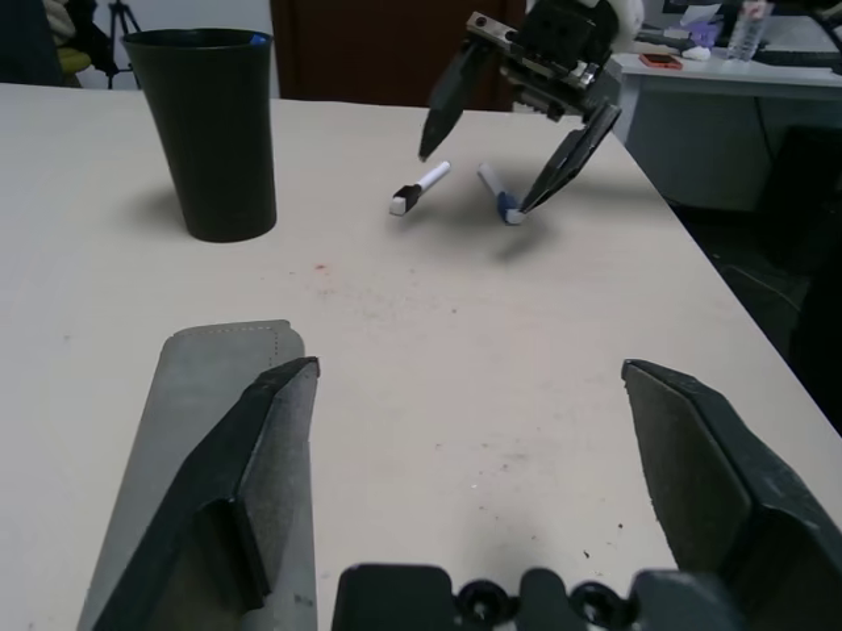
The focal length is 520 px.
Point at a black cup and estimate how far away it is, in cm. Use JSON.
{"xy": [203, 78], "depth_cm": 26.9}
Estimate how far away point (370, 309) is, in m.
0.278
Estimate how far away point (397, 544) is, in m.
0.168
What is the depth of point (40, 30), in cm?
128.8
